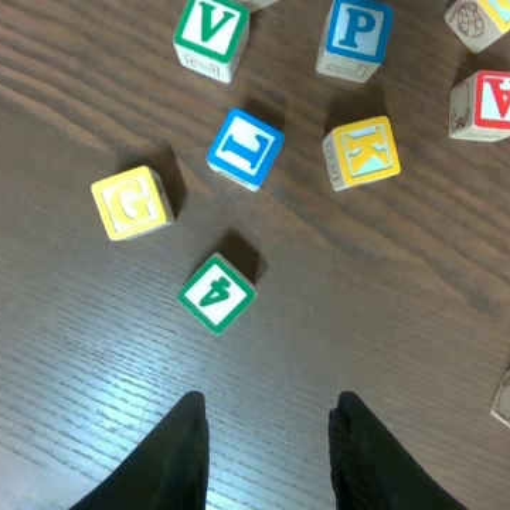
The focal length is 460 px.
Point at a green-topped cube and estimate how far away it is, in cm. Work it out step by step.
Position in the image: (216, 296)
Edge pixels: (196, 316), (237, 272)
Apparent span = sqrt((237 - 196)^2 + (316 - 272)^2) = 60 px
Physical span ≈ 3.0 cm
Depth = focal length * physical span / apparent span = 460 * 3.0 / 60 = 23.0 cm
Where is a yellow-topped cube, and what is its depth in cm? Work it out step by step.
Position in the image: (131, 199)
Edge pixels: (101, 214), (163, 192)
Apparent span = sqrt((163 - 101)^2 + (214 - 192)^2) = 66 px
Physical span ≈ 3.2 cm
Depth = focal length * physical span / apparent span = 460 * 3.2 / 66 = 22.3 cm
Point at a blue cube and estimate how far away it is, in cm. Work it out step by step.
Position in the image: (248, 143)
Edge pixels: (230, 177), (260, 121)
Apparent span = sqrt((260 - 230)^2 + (177 - 121)^2) = 64 px
Physical span ≈ 3.2 cm
Depth = focal length * physical span / apparent span = 460 * 3.2 / 64 = 23.0 cm
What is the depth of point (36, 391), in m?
0.259
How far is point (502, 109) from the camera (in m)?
0.235
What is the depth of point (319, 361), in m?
0.267
